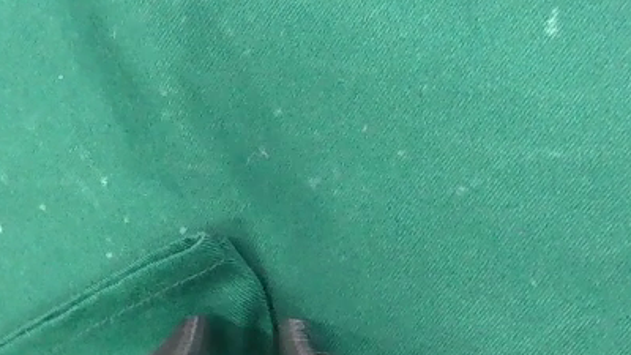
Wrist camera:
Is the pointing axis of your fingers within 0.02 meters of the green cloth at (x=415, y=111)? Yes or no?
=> No.
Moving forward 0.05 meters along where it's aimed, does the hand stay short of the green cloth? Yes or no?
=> No.
